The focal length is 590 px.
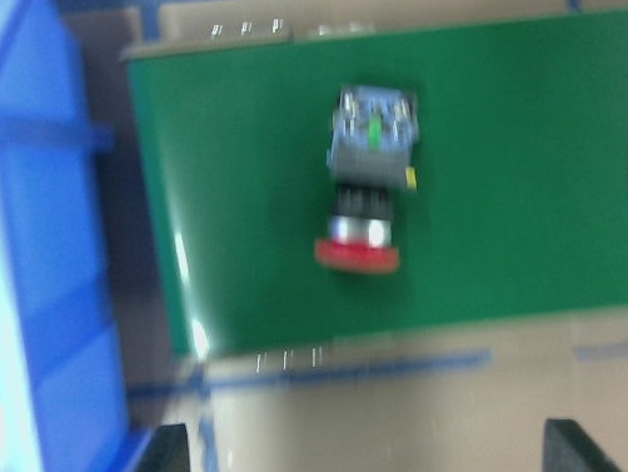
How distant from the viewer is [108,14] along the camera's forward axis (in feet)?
1.108

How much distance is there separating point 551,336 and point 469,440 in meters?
0.088

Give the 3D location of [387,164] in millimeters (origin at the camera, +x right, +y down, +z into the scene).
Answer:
(36, -35, 290)

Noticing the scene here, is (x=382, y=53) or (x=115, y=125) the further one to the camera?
(x=115, y=125)

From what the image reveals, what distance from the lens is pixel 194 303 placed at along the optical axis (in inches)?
12.10

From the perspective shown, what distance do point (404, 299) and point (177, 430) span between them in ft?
0.595

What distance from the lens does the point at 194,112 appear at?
289 millimetres

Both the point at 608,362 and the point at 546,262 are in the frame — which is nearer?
the point at 546,262

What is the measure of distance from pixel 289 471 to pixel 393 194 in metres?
0.213

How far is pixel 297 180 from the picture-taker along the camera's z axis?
0.294 metres

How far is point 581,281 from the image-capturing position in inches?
11.83

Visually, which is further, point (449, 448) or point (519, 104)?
point (449, 448)

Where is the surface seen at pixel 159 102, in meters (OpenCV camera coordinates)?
(-0.076, -0.066, 0.288)

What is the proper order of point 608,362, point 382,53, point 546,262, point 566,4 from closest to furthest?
point 382,53 → point 546,262 → point 566,4 → point 608,362

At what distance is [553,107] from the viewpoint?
28.4 cm

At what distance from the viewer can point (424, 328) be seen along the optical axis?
30.7 cm

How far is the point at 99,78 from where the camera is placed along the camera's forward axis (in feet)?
1.132

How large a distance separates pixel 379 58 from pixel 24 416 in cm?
22.1

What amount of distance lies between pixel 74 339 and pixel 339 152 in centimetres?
16.4

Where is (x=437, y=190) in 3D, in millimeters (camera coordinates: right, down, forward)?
(62, -23, 294)

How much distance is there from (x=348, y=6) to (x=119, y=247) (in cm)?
19.9

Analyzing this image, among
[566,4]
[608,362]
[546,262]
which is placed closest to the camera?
[546,262]

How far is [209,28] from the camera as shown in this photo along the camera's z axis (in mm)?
340
